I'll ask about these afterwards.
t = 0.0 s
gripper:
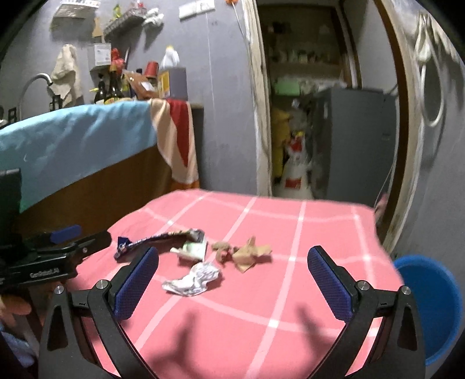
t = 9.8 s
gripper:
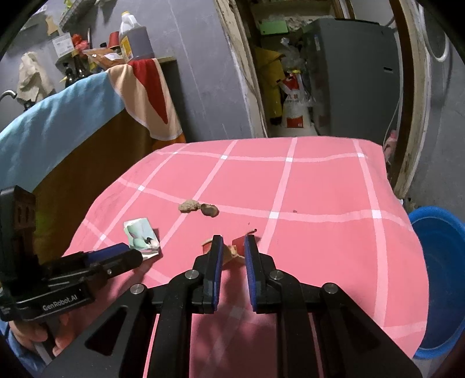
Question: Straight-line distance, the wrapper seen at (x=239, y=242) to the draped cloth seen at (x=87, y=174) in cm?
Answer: 33.4 cm

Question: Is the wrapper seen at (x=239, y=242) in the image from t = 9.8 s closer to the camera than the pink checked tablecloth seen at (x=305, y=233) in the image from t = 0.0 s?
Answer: yes

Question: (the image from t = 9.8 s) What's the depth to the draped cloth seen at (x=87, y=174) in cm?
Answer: 27.5 cm

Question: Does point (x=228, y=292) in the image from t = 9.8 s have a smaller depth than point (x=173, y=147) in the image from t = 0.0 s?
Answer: yes

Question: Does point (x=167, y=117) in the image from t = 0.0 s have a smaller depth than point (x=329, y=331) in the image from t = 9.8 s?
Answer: no

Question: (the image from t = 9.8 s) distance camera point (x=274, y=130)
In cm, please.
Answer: 145.1 cm

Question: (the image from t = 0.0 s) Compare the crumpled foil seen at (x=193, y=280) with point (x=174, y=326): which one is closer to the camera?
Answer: point (x=174, y=326)

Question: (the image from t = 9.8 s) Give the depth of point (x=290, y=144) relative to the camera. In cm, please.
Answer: 27.3 cm

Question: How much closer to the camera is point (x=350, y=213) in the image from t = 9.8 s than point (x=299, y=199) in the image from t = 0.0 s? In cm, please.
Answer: 125.5 cm

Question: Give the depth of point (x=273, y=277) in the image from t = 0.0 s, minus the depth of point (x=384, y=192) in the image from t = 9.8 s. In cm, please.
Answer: 5.5 cm

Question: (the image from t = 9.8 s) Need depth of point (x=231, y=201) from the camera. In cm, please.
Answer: 21.3 cm

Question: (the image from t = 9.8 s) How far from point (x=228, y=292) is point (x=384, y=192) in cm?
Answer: 18.6 cm

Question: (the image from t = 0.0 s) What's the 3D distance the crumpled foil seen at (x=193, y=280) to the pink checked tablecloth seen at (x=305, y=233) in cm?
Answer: 18.4 cm

